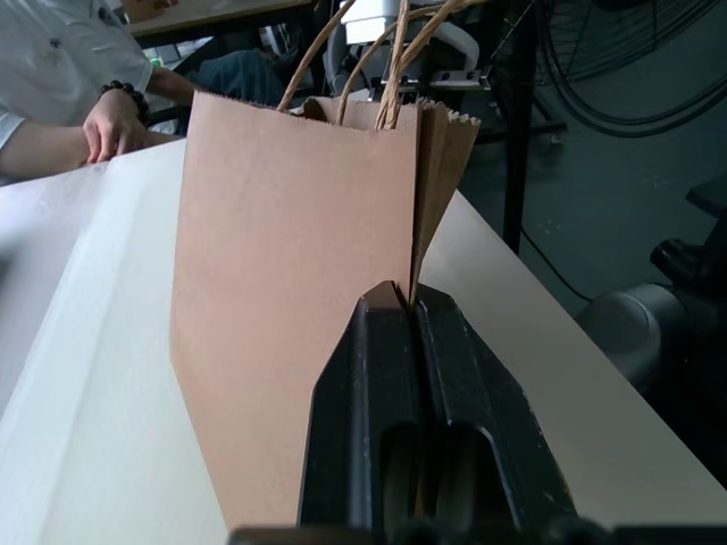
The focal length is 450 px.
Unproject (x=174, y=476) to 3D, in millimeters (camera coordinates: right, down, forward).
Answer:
(-103, 110, 242)

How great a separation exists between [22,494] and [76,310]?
0.521ft

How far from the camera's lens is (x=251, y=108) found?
0.161 meters

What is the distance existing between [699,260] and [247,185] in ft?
1.802

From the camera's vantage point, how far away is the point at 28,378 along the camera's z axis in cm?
32.3

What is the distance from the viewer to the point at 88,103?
90.0 centimetres

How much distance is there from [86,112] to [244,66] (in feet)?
1.701

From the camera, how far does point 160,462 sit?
0.249 m

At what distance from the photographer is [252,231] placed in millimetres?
160

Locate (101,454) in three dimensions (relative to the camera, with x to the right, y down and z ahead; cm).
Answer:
(-15.6, 10.7, 26.3)

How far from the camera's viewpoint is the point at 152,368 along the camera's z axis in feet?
0.994

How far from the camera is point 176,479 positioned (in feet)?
0.786

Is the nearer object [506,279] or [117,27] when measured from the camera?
[506,279]

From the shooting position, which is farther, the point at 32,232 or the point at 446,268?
the point at 32,232

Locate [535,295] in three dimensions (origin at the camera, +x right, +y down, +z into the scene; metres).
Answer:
(0.109, 0.013, 0.283)

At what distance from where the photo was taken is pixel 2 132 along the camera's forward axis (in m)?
0.700

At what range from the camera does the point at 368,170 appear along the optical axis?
0.102 metres

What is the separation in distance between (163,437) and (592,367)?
0.247m

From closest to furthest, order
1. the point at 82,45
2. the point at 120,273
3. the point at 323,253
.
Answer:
the point at 323,253 < the point at 120,273 < the point at 82,45

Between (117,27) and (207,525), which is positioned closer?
(207,525)

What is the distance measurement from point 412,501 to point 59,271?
0.466 meters

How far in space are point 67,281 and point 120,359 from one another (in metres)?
0.144

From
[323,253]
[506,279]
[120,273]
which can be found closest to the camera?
[323,253]
